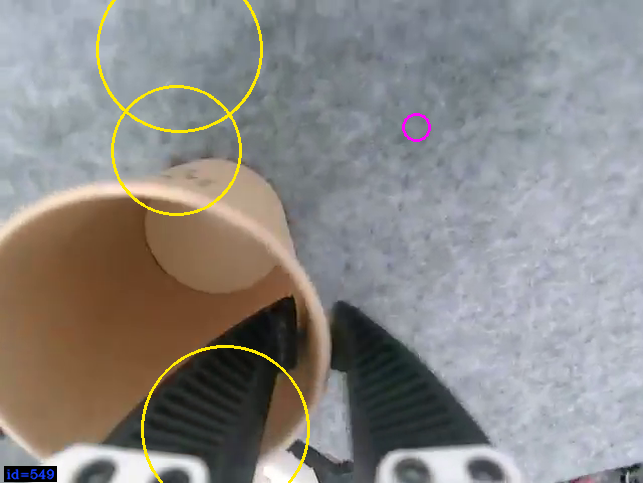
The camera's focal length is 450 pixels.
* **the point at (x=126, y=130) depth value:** 16 cm
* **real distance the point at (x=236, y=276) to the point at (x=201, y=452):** 10 cm
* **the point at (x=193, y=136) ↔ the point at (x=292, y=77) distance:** 4 cm
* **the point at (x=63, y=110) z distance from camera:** 16 cm
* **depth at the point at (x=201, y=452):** 8 cm
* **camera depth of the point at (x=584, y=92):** 16 cm
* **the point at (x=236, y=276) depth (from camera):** 17 cm
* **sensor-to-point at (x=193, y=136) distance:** 16 cm
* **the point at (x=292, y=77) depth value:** 16 cm
